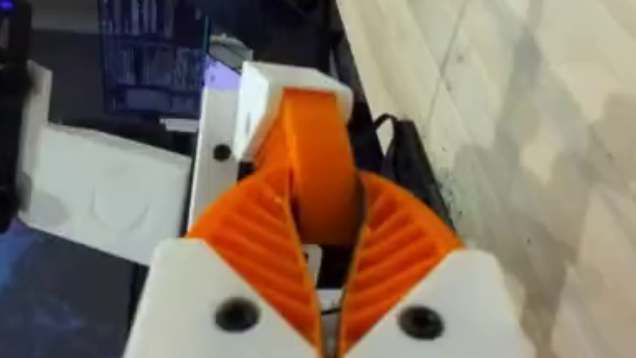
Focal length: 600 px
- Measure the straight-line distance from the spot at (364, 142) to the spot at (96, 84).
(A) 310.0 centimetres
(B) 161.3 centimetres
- B
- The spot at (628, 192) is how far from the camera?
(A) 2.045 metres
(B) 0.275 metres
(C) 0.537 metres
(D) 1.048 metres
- B
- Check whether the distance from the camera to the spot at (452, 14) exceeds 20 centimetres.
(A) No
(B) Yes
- B
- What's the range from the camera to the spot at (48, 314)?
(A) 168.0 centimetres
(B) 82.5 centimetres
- A
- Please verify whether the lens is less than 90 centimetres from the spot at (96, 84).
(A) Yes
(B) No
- B
